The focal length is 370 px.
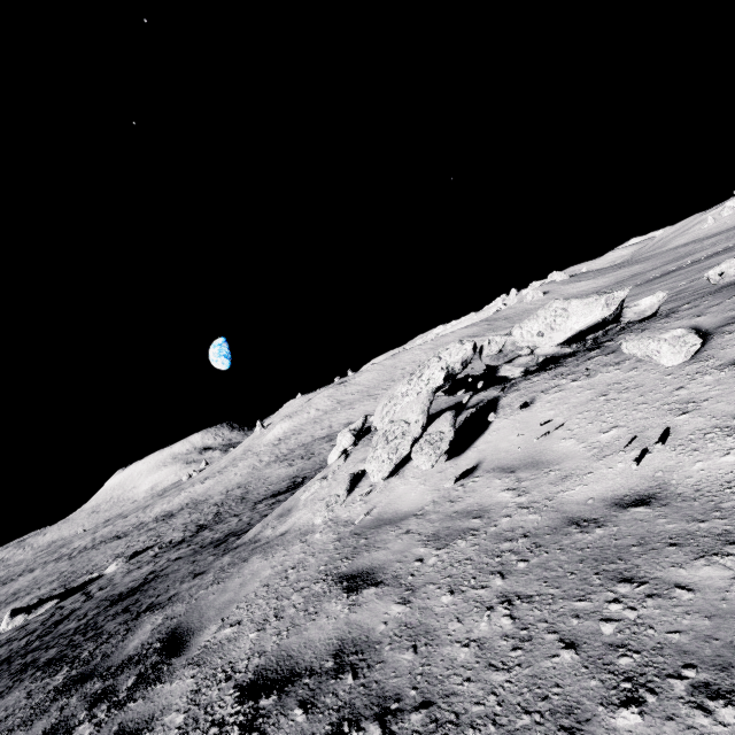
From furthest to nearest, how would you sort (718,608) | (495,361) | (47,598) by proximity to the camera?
(47,598) > (495,361) > (718,608)

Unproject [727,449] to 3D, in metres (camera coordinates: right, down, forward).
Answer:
(2.45, 0.56, 2.51)

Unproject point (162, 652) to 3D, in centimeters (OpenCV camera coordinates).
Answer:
(-220, 306, 394)

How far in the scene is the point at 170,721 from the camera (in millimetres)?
2576

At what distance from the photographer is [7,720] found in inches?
172

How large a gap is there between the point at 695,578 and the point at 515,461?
7.44ft

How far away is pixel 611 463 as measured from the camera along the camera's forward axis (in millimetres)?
3061

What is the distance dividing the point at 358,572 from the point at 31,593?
2302 inches

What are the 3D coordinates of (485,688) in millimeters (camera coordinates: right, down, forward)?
(536, 1462, 1674)

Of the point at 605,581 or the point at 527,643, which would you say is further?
the point at 605,581

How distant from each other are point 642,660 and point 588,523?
116 cm

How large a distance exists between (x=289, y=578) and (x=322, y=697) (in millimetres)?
2149

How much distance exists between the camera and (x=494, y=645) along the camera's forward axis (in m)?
1.88

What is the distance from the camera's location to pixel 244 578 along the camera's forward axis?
5.03 m

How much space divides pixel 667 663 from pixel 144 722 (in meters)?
3.48

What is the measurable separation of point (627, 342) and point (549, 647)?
3.21m

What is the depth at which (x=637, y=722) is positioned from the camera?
4.20 feet

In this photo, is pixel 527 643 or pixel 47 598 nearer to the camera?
pixel 527 643

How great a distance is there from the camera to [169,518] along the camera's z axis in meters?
49.8

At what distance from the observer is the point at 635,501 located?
2.55 metres

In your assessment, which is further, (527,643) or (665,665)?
(527,643)

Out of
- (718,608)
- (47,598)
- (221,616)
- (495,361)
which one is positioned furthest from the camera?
(47,598)

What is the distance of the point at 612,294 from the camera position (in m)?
5.25
